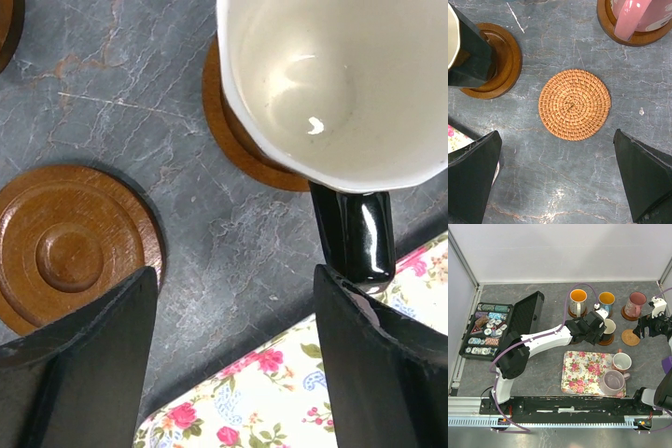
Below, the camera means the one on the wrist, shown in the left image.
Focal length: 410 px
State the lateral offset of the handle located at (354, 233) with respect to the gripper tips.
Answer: right 3.7 centimeters
